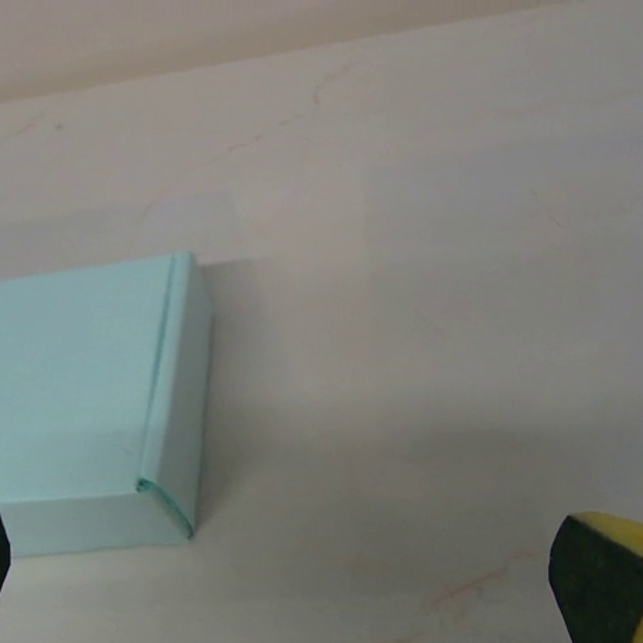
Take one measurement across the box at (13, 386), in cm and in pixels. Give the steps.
Actual span ≈ 10.8 cm
Endpoints: (5, 281), (26, 553)
Span in pixels = √((26 − 5)² + (553 − 281)²) = 273 px
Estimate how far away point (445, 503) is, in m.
0.18
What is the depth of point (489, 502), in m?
0.18
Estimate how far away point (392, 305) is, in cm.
23.8
